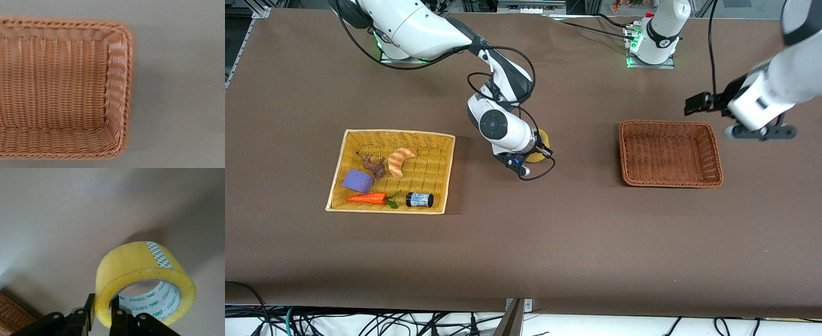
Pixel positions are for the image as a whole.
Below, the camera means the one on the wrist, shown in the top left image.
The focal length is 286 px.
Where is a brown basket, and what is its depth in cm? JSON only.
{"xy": [23, 23], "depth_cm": 42.4}
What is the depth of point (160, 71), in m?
0.523
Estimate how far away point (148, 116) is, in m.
0.553
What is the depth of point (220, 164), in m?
0.604
